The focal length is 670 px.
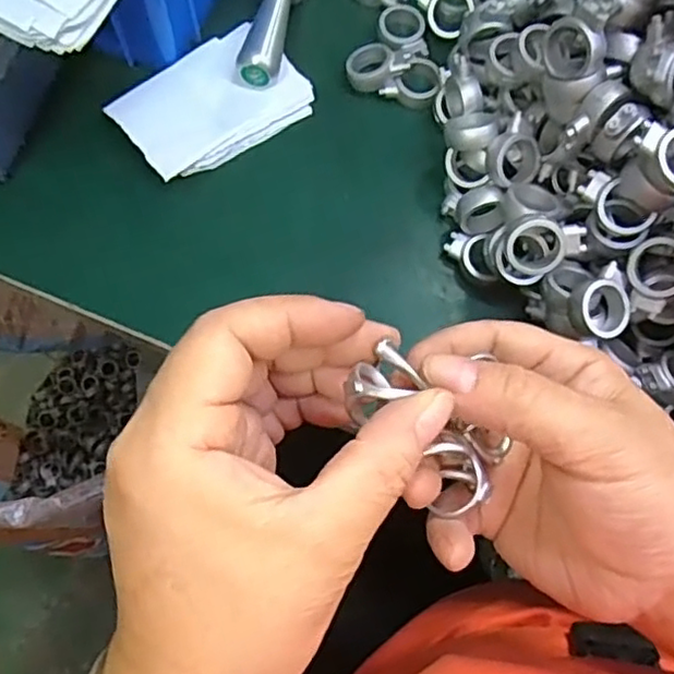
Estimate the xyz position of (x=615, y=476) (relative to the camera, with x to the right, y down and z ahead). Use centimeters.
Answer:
(7.8, 3.9, 18.9)

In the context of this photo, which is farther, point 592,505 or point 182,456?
point 592,505

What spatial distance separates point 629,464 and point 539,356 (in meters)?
0.046

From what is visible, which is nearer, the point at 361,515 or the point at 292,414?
the point at 361,515

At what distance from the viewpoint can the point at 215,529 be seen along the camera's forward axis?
0.529ft

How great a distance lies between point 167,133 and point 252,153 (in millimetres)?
44

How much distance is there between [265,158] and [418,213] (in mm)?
85

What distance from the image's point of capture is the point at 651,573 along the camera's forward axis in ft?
0.656

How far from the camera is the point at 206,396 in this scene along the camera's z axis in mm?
167

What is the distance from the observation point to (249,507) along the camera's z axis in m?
0.165

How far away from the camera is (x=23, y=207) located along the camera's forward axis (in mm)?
342

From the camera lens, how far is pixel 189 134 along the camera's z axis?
0.343m

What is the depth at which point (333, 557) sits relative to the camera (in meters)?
0.168

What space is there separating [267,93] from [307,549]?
0.263m

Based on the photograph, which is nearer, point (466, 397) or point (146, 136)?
point (466, 397)

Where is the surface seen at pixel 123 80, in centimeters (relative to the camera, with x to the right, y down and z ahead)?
(-11.4, -13.7, 36.1)

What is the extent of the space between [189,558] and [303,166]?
0.799 ft

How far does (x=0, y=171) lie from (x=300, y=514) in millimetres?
262

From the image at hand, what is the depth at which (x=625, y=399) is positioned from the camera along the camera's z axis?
0.208 m

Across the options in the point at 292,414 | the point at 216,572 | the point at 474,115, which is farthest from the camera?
the point at 474,115

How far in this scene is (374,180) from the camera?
0.353 meters

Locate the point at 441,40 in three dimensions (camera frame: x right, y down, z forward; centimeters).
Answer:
(5.8, -16.4, 37.4)

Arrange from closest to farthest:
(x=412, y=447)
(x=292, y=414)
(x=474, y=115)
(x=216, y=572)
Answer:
(x=216, y=572)
(x=412, y=447)
(x=292, y=414)
(x=474, y=115)
